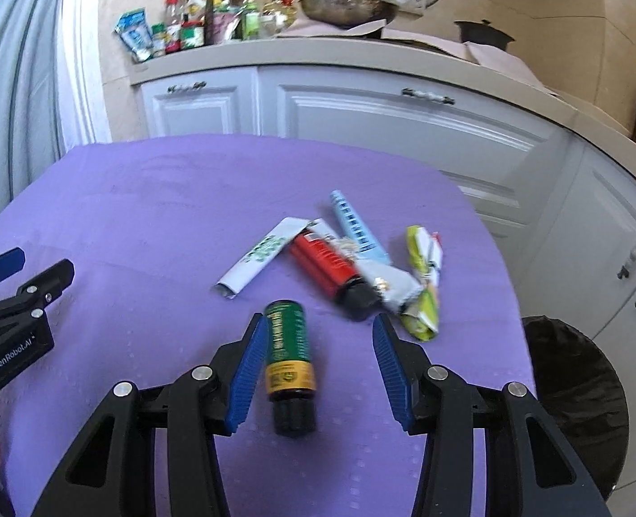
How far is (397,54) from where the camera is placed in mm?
441

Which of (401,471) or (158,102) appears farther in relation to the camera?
(158,102)

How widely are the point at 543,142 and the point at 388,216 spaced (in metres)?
0.598

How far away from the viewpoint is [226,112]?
0.608m

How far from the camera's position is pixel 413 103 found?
0.520 meters

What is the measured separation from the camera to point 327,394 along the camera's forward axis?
0.131 m

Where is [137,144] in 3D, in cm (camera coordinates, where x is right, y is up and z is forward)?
(-32.8, 20.4, 39.3)

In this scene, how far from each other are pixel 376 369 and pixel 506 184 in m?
0.688

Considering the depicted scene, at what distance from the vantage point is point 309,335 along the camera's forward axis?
0.158 m

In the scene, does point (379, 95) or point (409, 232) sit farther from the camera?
point (379, 95)

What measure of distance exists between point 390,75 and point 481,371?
1.904ft

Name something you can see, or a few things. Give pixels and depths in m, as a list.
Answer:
- green bottle [287,348]: 0.128 m
- white tube [260,259]: 0.189 m

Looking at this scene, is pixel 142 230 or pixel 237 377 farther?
pixel 142 230

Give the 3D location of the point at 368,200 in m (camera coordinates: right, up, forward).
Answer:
(0.050, 0.057, 0.269)

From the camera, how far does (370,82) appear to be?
0.507 meters

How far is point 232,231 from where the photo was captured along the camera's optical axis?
228 mm

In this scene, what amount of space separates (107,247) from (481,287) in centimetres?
32.5

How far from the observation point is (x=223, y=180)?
29.6cm
